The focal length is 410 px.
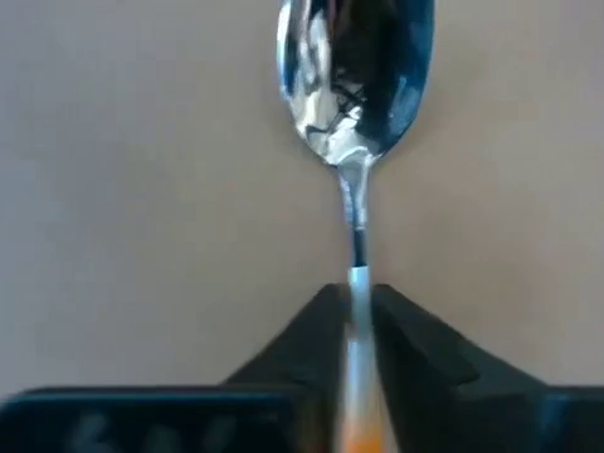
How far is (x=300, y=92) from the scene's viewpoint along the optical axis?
10.1cm

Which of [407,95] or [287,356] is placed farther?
[407,95]

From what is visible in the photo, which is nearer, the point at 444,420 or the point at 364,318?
the point at 444,420

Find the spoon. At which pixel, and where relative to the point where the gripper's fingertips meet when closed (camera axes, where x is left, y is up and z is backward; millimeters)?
[354, 88], offset (2, 54, 9)

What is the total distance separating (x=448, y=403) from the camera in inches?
2.18

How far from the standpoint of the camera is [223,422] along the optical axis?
0.036 m

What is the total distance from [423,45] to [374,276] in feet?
0.201

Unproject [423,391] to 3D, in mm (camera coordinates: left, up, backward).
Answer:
(-20, -27, -65)

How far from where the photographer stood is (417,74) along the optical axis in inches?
3.86

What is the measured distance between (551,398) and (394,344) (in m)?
0.046

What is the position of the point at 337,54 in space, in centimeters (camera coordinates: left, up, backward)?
(-0.9, 4.2, -9.9)

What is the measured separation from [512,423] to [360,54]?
8.5cm

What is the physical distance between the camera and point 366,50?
0.098 metres

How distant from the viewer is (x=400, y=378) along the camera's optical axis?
7.7cm

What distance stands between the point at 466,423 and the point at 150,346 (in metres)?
0.097

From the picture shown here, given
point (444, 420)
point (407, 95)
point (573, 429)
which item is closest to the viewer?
point (573, 429)

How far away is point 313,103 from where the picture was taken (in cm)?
10.1

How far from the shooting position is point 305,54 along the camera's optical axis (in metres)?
0.099
